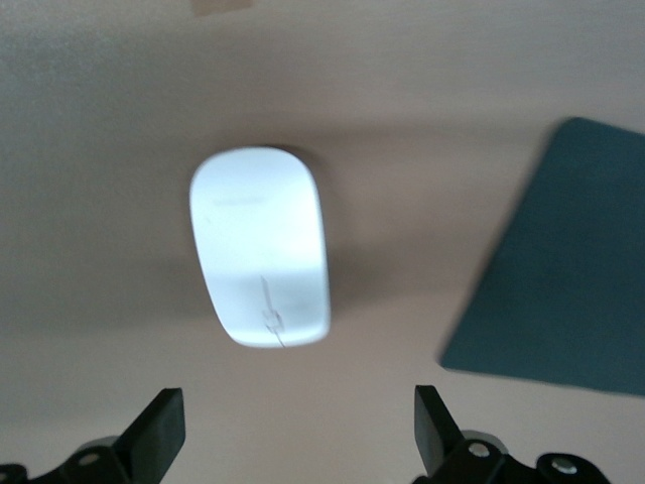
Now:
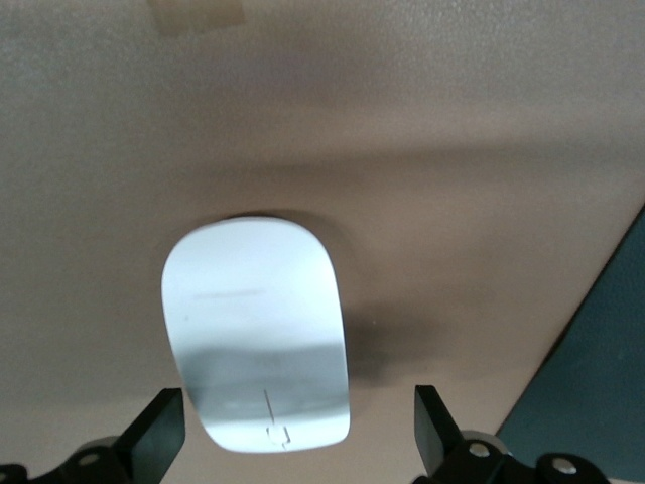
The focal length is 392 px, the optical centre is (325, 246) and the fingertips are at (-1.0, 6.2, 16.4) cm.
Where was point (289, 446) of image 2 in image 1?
[285, 342]
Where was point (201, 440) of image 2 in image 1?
[217, 334]
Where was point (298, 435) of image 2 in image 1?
[292, 331]
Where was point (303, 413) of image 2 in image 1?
[294, 311]
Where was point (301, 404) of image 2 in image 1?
[292, 304]
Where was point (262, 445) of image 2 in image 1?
[264, 340]
